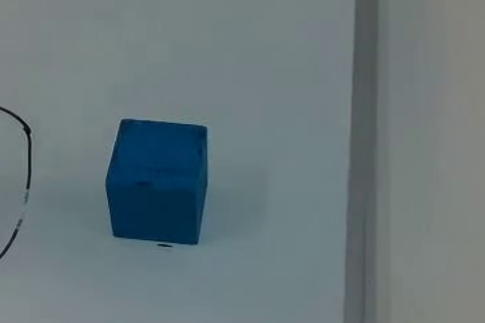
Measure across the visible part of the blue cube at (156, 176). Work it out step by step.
Real span ≈ 6.7 cm
Edge pixels: (151, 240), (162, 122)
Apparent span = sqrt((162 - 151)^2 + (240 - 122)^2) = 119 px
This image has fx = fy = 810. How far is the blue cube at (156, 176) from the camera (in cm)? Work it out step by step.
Distance from the camera = focal length * real span / apparent span = 810 * 6.7 / 119 = 45.6 cm
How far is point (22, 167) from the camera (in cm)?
50.8
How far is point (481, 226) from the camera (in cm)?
47.1
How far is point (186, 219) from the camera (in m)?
0.447
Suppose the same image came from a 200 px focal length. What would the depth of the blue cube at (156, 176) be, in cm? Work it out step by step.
Distance from the camera = focal length * real span / apparent span = 200 * 6.7 / 119 = 11.3 cm
